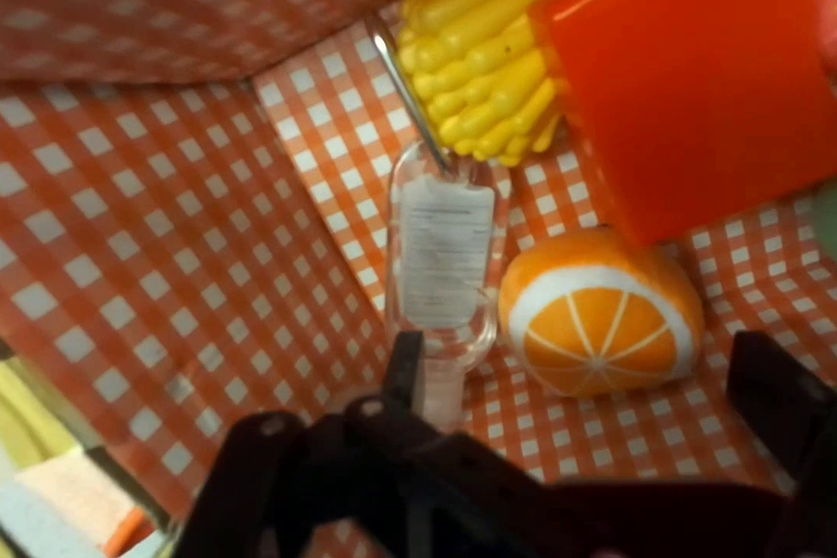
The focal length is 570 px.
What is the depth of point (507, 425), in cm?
20.8
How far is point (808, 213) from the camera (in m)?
0.181
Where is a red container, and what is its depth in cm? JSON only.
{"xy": [708, 109], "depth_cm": 12.8}
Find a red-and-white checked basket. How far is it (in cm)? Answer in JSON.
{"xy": [119, 232], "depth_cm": 12.8}
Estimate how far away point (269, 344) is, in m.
0.159
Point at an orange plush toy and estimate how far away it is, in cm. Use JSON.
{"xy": [599, 325], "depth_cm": 16.1}
